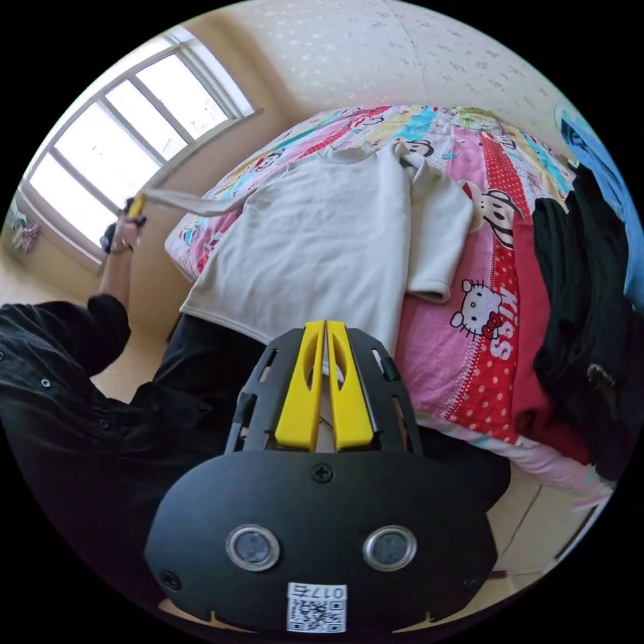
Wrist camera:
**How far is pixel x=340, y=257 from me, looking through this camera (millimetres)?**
Somewhere near 355 mm.

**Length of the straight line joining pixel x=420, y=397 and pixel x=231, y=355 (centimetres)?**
It's about 48.9 cm.

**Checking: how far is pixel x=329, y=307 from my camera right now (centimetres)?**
Somewhere near 33.8 cm.

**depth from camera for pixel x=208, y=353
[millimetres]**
About 488 mm.

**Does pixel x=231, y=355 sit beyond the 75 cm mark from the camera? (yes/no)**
no

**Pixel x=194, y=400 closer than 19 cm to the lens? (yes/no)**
no

